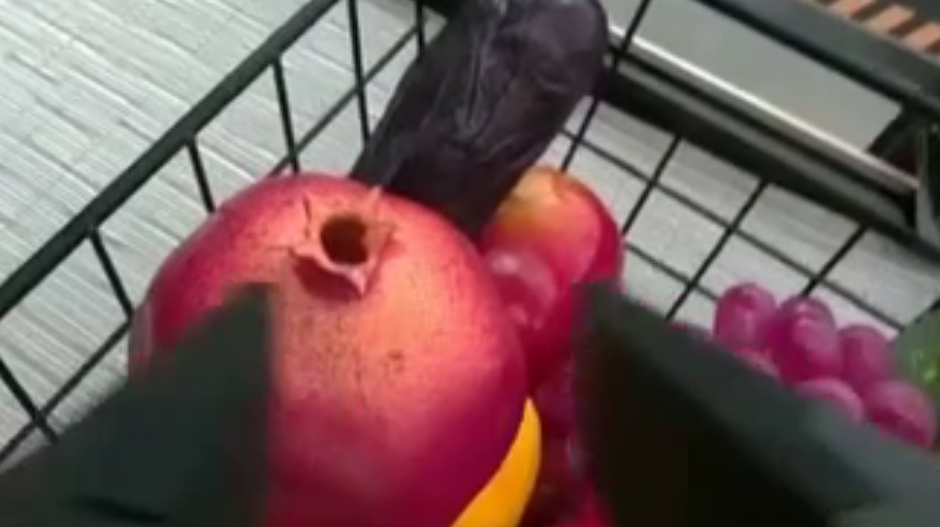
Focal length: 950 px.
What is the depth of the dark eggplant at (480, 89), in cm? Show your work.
Actual size: about 4.0 cm
Opposite edges: (427, 47), (547, 144)
Size in pixels = sqrt((547 - 427)^2 + (144 - 47)^2) = 154 px
Distance from the camera = focal length * actual size / size in pixels = 950 * 4.0 / 154 = 24.7 cm
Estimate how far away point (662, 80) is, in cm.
35.7
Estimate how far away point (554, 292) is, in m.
0.23
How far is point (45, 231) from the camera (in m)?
0.32
